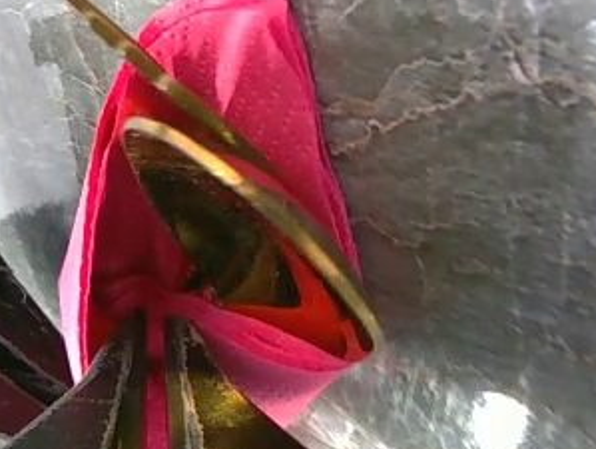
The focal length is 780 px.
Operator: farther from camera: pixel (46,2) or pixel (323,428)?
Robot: Pixel (46,2)
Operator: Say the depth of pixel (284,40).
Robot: 99 mm
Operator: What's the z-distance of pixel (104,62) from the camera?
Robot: 138 mm
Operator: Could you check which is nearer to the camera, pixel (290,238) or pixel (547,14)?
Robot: Pixel (547,14)
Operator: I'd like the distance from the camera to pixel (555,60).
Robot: 79 mm
